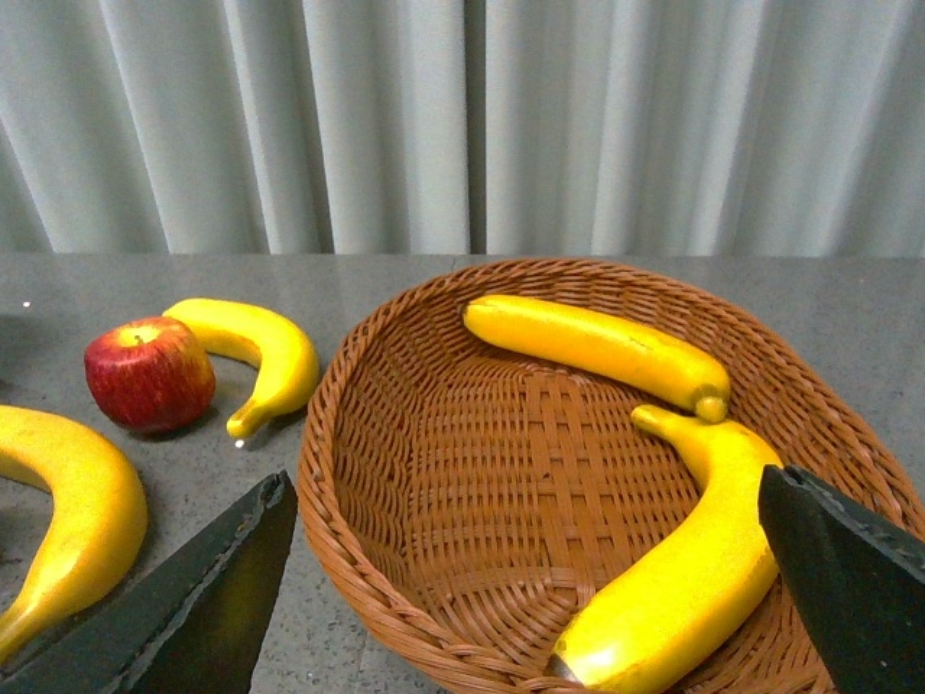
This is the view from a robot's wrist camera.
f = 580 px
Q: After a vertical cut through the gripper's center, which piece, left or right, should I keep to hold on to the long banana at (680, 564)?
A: right
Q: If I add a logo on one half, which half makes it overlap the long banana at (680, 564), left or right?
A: right
